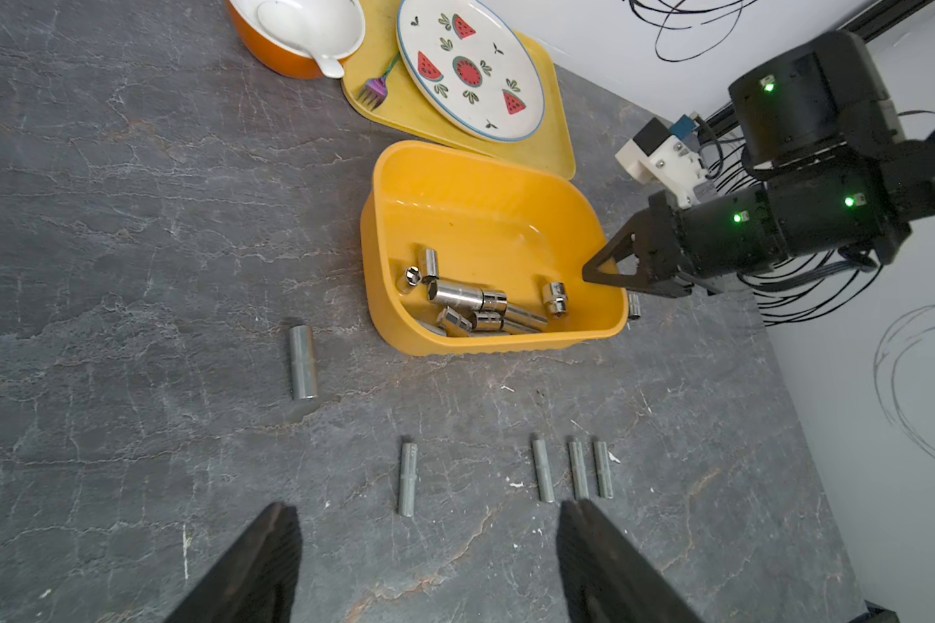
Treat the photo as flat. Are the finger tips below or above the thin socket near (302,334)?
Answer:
below
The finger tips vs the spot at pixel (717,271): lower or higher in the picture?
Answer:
lower
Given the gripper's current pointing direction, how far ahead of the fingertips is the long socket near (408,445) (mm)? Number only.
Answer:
166
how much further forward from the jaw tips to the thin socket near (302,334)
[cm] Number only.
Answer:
18.9
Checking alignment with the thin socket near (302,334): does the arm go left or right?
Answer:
left
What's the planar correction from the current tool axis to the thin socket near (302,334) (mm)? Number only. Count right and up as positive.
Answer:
[-88, -81]
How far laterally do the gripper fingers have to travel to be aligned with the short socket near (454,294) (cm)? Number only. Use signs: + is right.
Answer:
2.4
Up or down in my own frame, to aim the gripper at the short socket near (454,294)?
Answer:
down
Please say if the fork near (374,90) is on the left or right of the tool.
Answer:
left
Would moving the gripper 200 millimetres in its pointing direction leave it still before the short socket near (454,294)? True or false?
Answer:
true
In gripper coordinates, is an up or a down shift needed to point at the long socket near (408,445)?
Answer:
down
